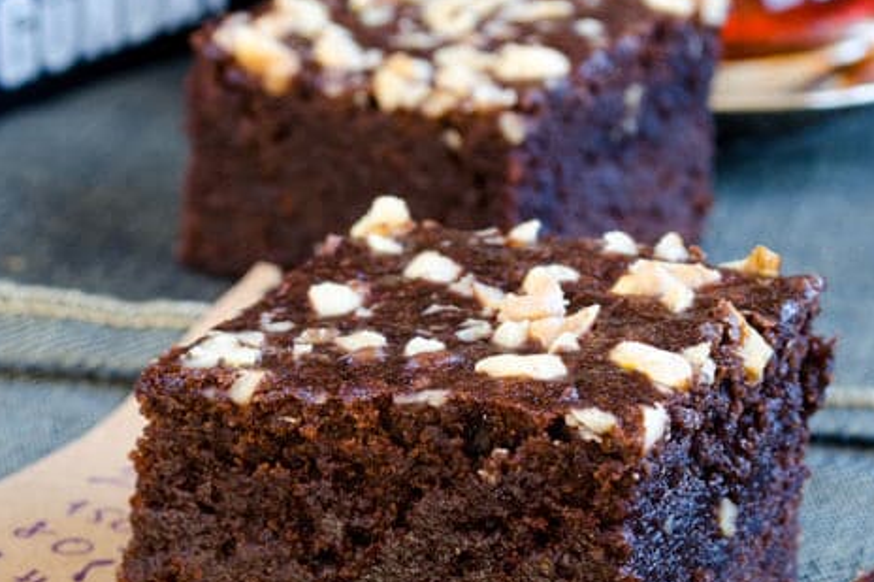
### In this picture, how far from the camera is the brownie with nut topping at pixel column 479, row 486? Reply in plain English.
The depth at the brownie with nut topping at pixel column 479, row 486 is 12.6 inches.

